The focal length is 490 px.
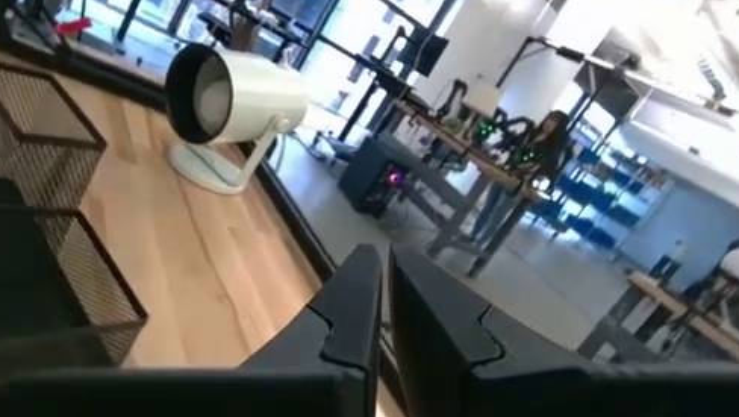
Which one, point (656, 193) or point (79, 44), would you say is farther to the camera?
point (656, 193)

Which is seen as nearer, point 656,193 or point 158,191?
point 158,191

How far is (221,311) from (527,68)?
497.8 cm

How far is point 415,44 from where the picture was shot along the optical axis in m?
4.08

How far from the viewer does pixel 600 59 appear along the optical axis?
4600mm

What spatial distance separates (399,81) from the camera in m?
4.10

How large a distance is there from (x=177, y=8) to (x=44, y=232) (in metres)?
4.14

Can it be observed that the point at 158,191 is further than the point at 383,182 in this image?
No

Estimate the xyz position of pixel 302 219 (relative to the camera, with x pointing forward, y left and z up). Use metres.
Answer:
(0.622, 0.086, -0.013)

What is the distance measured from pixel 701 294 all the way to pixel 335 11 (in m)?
3.58

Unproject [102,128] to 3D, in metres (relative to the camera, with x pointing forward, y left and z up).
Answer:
(0.559, 0.314, 0.094)

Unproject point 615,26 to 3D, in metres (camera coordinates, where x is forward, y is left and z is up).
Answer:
(4.646, -2.311, 1.712)

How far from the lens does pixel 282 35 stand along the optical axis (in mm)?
4347

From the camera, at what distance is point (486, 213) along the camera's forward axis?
3.90 meters

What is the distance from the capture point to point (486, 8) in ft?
15.34

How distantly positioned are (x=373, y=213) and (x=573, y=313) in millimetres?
1831

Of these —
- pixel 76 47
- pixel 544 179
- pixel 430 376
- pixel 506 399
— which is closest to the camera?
pixel 506 399

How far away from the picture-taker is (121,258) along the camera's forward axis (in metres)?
0.39

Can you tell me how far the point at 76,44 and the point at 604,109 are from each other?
475.0 cm

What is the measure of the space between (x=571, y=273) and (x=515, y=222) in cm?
90.4

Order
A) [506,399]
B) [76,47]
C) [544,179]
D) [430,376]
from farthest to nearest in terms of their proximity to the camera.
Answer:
[544,179], [76,47], [430,376], [506,399]

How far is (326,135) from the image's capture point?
15.070 feet

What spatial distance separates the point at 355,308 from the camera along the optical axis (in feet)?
0.24
